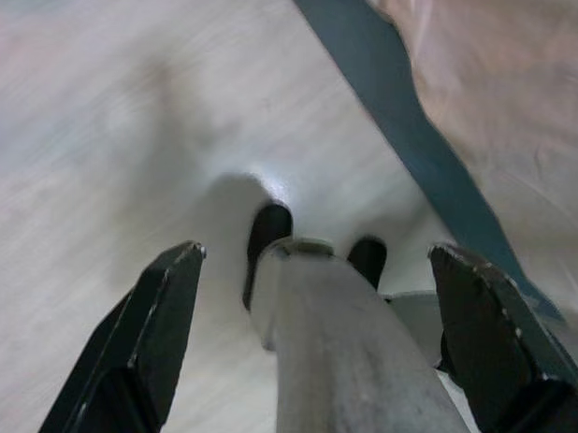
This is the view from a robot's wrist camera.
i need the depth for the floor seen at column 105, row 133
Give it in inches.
22.0

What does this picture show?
It is a blurry view looking down past two black gripper fingers at a pale, shiny floor, with a pair of dark shoe-like shapes, a pale grey form in front of them and a dark teal strip beside a wrinkled, translucent sheet.

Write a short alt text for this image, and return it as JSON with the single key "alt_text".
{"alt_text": "Blurry downward view between two black gripper fingers of a pale floor, dark rounded shapes and a teal strip"}

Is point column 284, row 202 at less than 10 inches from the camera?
No

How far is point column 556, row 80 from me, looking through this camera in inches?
11.9

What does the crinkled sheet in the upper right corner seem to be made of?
It looks like thin, translucent plastic.

